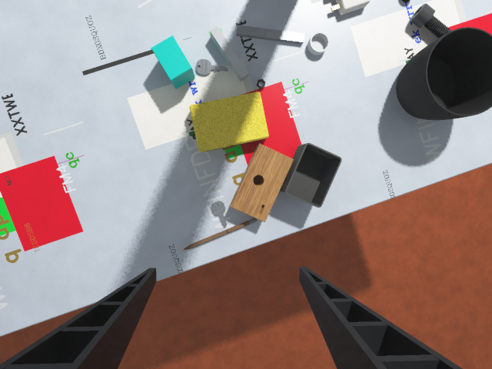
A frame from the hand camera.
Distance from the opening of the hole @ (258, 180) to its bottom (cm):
2.8 centimeters
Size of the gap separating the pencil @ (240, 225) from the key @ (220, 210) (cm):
0.4 centimeters
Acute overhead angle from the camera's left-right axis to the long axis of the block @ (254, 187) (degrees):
65°
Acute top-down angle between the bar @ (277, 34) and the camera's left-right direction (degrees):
5°
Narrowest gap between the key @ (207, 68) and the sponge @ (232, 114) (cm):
4.6 centimeters
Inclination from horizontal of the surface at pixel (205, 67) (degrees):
0°
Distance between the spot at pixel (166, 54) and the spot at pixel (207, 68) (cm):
7.5 centimeters
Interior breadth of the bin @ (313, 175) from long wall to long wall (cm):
5.7 centimeters
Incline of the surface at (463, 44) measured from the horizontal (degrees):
87°
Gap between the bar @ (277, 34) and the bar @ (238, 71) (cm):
2.1 centimeters
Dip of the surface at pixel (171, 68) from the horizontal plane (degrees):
0°
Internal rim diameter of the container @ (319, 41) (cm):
2.7 centimeters
